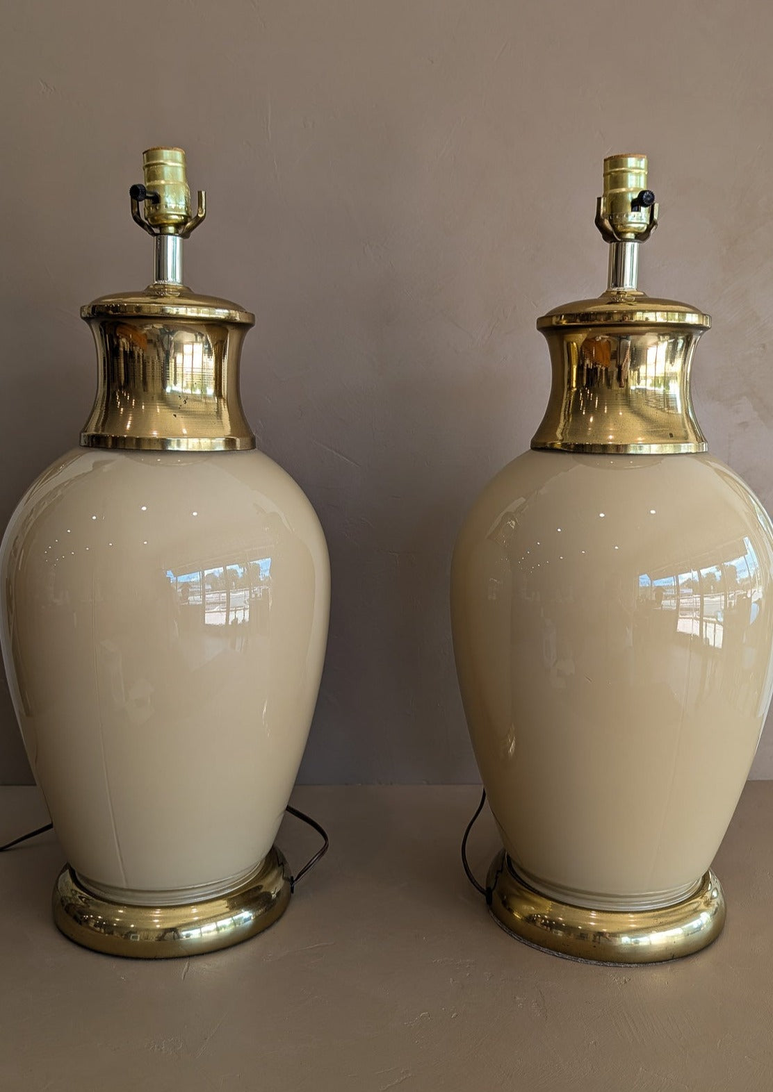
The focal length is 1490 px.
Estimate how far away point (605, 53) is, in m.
1.35
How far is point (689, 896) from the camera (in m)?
1.18
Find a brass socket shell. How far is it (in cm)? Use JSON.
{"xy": [166, 188], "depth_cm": 113.6}
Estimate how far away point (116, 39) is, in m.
1.34
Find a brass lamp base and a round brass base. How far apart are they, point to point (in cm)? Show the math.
Brass lamp base: pixel (173, 920), depth ≈ 114.6 cm
Round brass base: pixel (606, 924), depth ≈ 114.8 cm
Difference across the image ≈ 33.3 cm
Depth difference = 114.8 - 114.6 = 0.2 cm
Straight-line distance = √(difference across the image² + depth difference²) = √(33.3² + 0.2²) = 33.3 cm
